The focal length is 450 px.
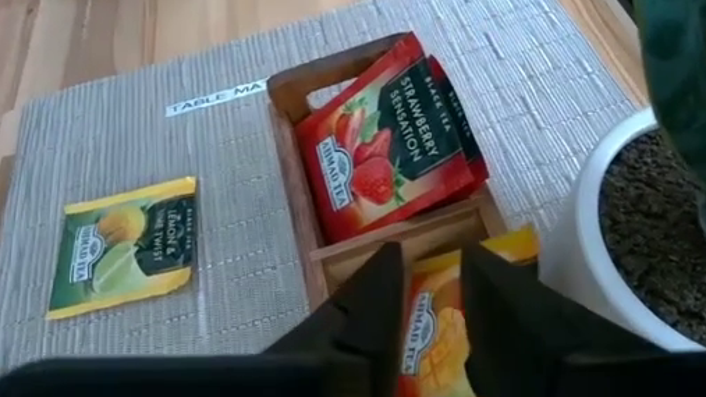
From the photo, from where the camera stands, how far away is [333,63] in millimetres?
198

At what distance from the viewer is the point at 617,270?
129 mm

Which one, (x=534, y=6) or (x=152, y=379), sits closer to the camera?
(x=152, y=379)

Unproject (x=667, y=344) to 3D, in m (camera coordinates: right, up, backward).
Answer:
(0.084, -0.039, -0.114)

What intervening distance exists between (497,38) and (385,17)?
3.03 inches

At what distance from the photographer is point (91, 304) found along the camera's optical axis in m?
0.24

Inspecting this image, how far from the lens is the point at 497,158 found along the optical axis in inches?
9.13

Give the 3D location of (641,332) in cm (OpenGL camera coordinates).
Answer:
(7.9, -3.7, -11.8)

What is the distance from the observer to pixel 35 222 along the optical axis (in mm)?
277

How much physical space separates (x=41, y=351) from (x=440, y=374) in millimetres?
205

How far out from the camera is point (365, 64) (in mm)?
197

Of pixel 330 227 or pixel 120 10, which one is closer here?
pixel 330 227

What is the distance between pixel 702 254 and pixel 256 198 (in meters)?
0.20

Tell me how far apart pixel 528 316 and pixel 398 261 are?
32 mm

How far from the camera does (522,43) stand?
0.863ft

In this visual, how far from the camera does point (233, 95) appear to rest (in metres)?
0.29

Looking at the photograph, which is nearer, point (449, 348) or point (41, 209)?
point (449, 348)

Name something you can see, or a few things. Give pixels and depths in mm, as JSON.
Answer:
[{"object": "orange tea packet", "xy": [432, 343], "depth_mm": 144}, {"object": "red strawberry packet", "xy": [390, 137], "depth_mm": 175}]
